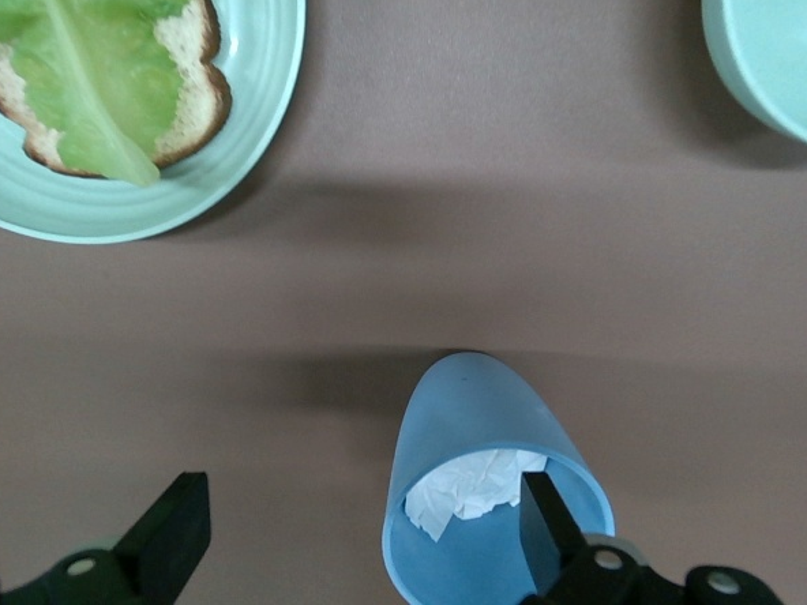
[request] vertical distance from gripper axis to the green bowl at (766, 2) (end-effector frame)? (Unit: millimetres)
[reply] up: 172
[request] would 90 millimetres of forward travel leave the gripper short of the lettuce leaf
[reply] no
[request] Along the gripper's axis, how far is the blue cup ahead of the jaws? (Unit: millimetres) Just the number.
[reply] 40
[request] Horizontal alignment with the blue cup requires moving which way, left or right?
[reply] right
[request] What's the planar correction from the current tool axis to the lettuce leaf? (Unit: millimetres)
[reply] left: 111 / up: 160
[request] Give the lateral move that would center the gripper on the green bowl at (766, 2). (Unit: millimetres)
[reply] right: 160
